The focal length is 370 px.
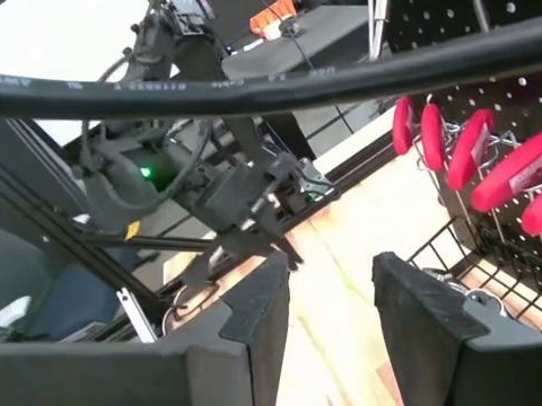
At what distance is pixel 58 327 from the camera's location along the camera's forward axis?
62.31 inches

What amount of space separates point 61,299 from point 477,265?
184.9cm

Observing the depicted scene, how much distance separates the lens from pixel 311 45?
1019 millimetres

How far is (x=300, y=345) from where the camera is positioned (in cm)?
53.9

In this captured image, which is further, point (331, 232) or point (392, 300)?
point (331, 232)

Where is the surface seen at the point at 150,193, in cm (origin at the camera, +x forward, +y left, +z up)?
(33.4, 10.6, 0.8)

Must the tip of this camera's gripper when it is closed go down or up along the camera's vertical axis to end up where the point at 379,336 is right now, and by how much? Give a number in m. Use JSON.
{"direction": "down", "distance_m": 0.161}

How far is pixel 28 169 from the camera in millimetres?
2674

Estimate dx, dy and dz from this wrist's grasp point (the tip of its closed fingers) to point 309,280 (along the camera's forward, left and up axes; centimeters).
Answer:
(51.9, -4.8, -11.5)

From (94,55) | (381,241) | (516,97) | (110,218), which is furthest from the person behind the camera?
(94,55)

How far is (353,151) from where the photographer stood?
0.85 meters

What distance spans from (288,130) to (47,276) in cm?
160.2

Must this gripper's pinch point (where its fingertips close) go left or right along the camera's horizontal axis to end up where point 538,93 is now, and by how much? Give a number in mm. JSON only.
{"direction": "right", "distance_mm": 159}

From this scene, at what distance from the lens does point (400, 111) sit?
1.068 ft

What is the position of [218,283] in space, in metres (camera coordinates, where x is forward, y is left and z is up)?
(0.790, 0.109, -0.172)

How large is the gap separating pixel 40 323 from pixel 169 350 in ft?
6.62

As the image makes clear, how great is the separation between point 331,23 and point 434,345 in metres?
1.18

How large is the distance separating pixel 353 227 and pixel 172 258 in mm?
511

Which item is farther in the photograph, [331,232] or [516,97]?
[331,232]

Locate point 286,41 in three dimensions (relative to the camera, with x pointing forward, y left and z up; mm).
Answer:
(1216, -53, 540)

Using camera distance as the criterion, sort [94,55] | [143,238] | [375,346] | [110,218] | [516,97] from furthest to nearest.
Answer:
[94,55], [143,238], [375,346], [110,218], [516,97]

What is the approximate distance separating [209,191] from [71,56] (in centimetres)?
322.1

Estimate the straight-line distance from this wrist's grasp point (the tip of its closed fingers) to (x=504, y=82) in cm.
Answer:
23.0

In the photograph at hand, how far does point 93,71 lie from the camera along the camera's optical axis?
303.3cm

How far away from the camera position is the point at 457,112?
12.26 inches

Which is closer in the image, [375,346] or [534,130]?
[534,130]

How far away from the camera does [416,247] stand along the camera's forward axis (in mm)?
551
